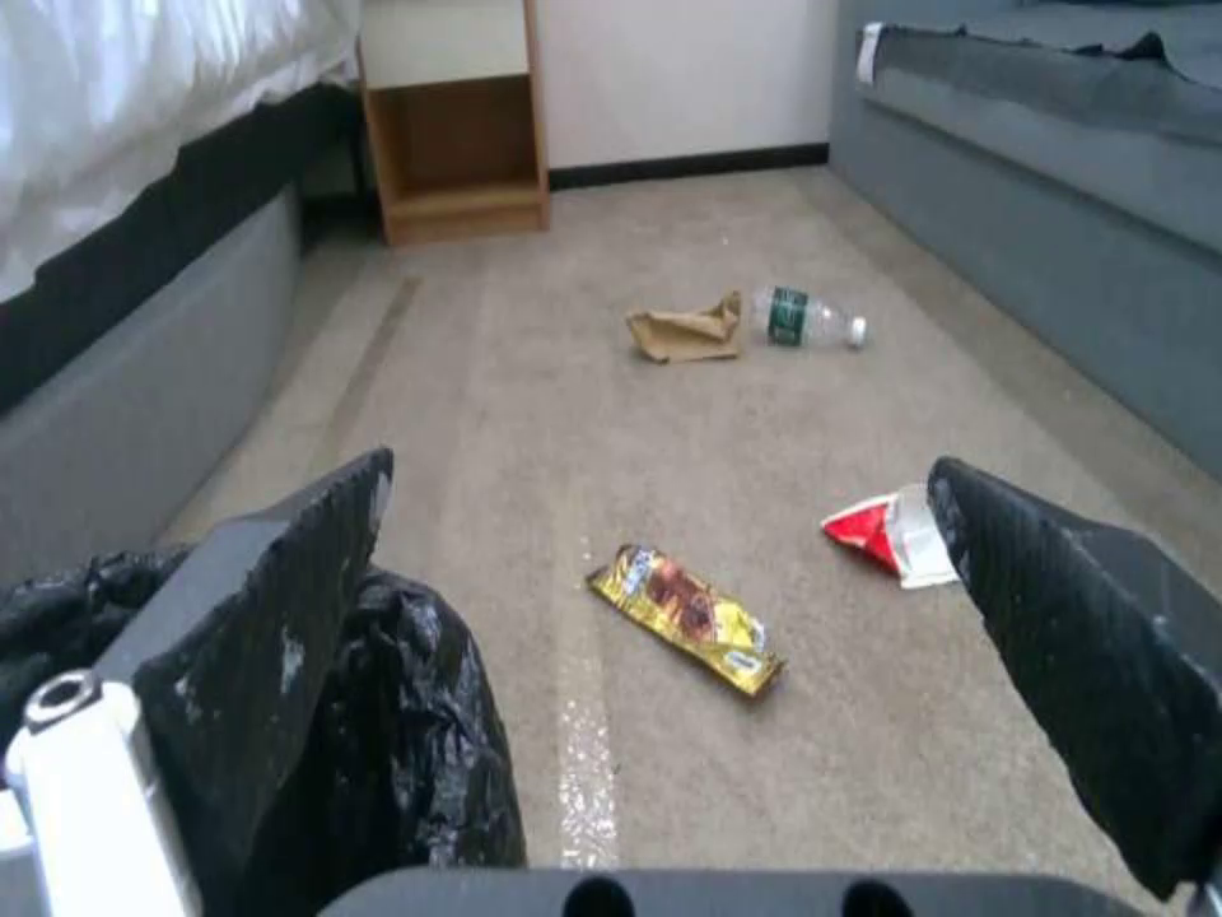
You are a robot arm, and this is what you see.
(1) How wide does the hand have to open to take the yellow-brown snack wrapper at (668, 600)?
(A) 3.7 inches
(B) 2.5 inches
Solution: B
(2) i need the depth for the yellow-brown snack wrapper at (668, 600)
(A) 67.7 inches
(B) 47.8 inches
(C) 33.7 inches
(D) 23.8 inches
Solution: D
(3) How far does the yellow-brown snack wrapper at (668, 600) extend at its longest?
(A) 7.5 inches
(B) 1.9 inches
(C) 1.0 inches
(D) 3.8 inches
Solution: A
